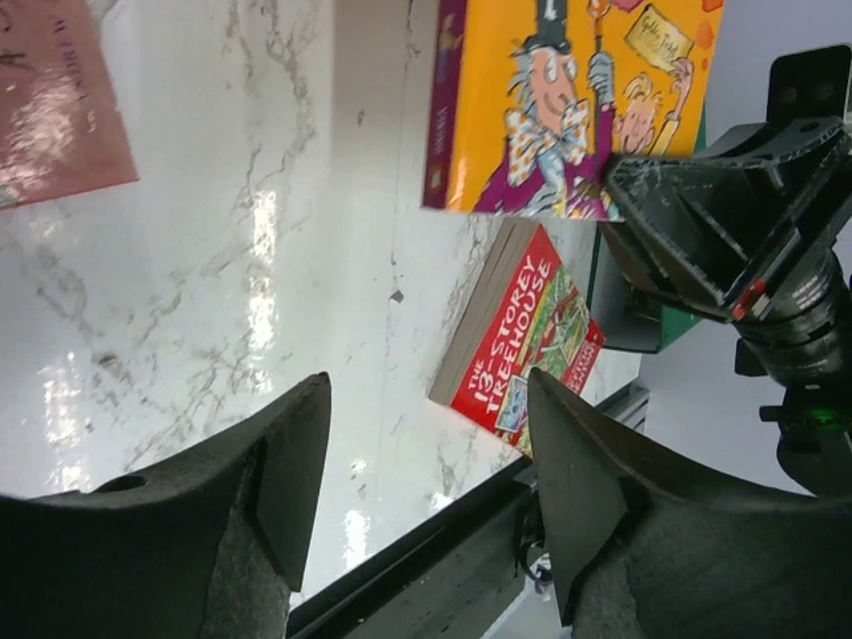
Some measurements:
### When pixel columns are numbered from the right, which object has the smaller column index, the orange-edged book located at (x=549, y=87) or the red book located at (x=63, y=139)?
the orange-edged book

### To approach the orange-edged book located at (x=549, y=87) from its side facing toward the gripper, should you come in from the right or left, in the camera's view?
left

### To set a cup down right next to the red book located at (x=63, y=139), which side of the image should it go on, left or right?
left

